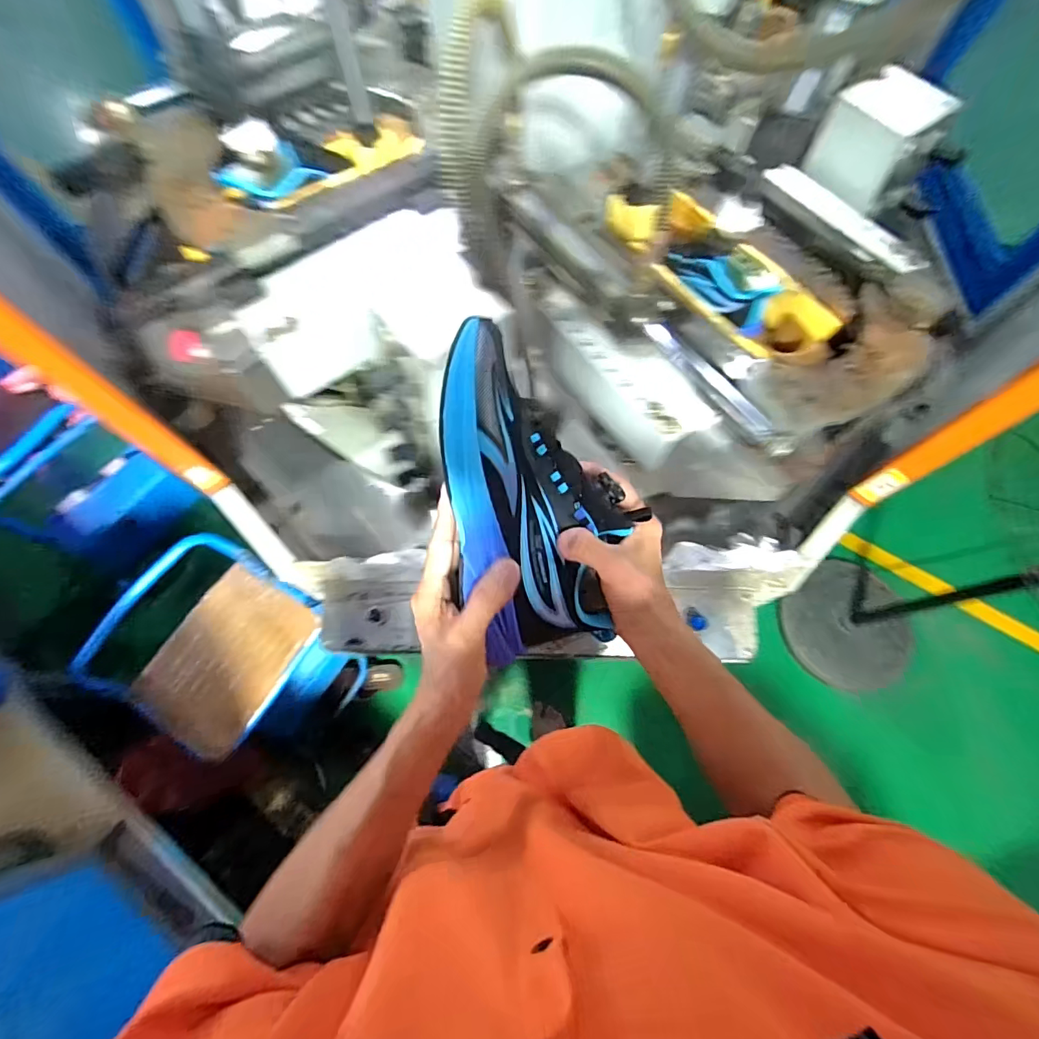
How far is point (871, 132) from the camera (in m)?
0.71
